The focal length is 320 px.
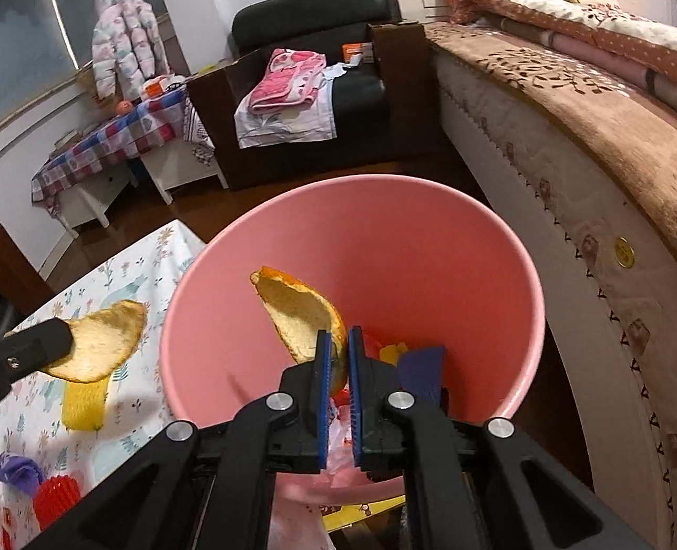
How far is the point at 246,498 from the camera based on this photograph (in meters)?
0.050

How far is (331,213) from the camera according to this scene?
0.262 meters

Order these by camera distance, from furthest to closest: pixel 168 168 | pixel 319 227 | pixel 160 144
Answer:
pixel 168 168, pixel 160 144, pixel 319 227

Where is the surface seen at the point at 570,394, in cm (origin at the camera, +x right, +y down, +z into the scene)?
(44.8, 24.0, 48.0)

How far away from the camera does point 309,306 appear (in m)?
0.145

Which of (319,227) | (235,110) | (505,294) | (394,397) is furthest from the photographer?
(235,110)

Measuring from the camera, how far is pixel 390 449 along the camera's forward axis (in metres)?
0.069

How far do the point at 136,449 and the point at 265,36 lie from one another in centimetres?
168.1

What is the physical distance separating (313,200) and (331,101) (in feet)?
3.078

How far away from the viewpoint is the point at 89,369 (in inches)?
4.41

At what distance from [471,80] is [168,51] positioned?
169.2 centimetres

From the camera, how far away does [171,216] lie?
1393mm

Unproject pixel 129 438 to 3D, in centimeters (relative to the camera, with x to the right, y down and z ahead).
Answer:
(-14.5, 11.7, 17.1)

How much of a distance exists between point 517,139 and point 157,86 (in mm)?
1483

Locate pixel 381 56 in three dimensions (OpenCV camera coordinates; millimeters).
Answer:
(146, -733, 905)

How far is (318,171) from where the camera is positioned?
1.252 metres

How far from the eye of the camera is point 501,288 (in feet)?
0.591

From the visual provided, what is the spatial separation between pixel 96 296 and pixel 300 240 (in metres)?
0.240

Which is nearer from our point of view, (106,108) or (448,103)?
(448,103)

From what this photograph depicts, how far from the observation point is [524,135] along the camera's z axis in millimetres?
499

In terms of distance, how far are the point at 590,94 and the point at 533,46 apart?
0.428 meters

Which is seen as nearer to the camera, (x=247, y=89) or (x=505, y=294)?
(x=505, y=294)

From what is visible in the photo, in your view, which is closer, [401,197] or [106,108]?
[401,197]
